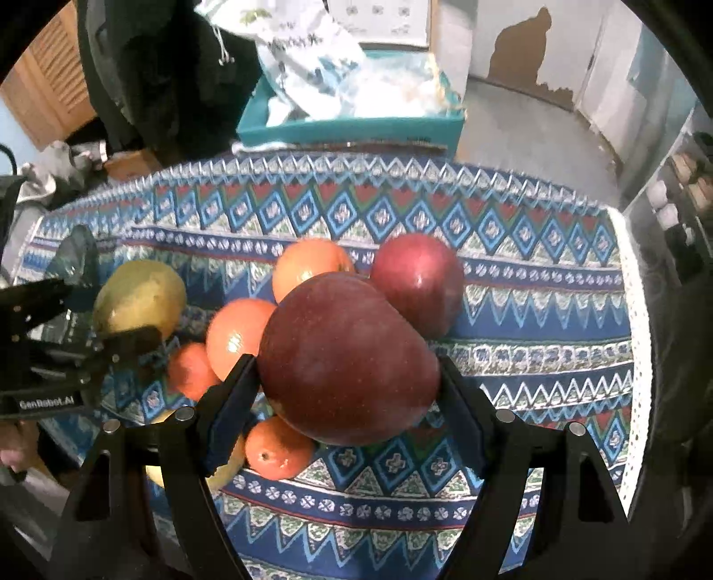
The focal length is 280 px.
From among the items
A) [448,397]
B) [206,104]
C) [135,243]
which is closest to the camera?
[448,397]

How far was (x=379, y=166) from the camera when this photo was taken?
0.25m

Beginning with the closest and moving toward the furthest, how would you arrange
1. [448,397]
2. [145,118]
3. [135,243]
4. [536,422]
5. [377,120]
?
[448,397] → [536,422] → [135,243] → [377,120] → [145,118]

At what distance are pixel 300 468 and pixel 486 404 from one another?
13.2cm

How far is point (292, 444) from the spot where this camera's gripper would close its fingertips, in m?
0.07

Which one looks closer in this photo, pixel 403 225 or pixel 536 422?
pixel 536 422

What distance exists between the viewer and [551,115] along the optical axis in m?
0.89

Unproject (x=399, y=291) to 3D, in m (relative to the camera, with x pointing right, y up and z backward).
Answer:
(0.034, -0.002, -0.168)

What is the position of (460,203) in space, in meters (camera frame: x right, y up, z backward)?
(0.110, 0.081, -0.237)

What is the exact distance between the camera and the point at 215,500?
0.503 feet

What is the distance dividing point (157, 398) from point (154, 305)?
114 mm

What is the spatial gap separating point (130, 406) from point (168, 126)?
1.786ft

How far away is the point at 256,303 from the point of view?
0.18m

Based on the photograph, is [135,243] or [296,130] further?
[296,130]

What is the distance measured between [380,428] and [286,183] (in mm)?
245

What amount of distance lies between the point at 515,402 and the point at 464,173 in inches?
8.48

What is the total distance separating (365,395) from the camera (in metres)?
0.08

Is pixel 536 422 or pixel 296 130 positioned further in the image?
pixel 296 130

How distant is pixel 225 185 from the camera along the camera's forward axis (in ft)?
0.89

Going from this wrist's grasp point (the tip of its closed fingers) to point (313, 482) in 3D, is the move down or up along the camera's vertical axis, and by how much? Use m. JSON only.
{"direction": "down", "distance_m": 0.107}

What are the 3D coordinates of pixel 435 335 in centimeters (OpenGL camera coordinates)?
(6.1, -3.1, -17.7)

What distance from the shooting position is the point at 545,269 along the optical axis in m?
0.21

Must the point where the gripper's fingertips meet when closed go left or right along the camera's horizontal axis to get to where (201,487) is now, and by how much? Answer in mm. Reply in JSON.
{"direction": "left", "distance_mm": 34}

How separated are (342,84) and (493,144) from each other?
29.11 inches

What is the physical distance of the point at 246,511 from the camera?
0.15 metres

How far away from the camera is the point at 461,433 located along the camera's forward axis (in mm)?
72

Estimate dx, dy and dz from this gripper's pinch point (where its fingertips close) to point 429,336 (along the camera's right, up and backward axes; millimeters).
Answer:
(56, 4, -49)
